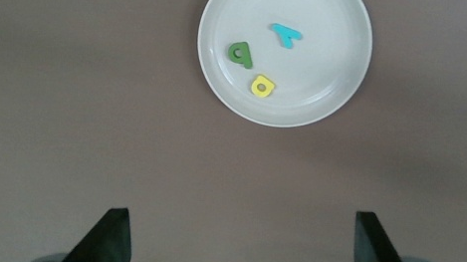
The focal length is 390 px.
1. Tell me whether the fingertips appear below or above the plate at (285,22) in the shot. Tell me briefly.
In the shot, the fingertips are below the plate at (285,22).
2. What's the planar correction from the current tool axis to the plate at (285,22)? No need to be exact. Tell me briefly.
Go 30 mm to the right and 92 mm up.
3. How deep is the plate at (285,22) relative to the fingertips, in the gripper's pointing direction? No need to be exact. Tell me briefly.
It's 300 mm.
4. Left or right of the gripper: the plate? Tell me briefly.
Right, judging by the image.
